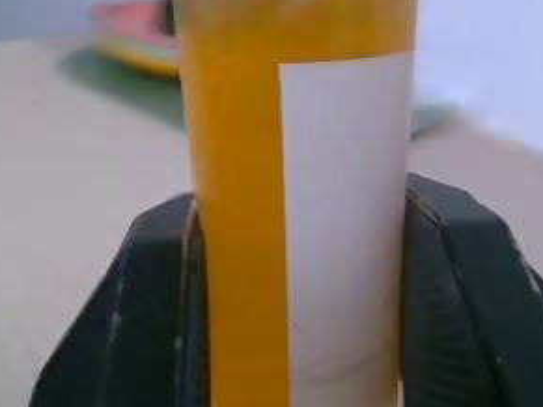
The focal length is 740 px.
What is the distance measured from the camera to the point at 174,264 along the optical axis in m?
0.075

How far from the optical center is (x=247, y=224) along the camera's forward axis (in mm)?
79

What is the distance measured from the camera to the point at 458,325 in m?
0.069

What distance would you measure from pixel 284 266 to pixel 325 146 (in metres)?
0.014

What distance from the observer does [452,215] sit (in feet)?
0.264

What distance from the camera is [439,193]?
3.48 inches

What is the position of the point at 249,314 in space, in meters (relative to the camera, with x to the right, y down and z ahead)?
(-0.003, 0.012, 0.082)

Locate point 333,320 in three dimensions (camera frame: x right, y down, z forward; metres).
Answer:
(0.007, 0.013, 0.082)

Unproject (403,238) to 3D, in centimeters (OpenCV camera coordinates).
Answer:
(1.5, 0.4, 8.7)

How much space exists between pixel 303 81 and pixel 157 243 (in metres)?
0.023

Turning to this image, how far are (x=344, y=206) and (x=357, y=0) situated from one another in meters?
0.021

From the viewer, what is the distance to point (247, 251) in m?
0.080

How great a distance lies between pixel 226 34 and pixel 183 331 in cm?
2.9

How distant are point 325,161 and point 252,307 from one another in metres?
0.018

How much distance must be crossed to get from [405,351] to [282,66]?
3.7 centimetres

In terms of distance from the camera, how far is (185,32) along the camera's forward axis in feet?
0.252

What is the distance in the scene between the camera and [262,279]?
8.0 centimetres

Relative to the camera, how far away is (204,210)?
0.083 meters
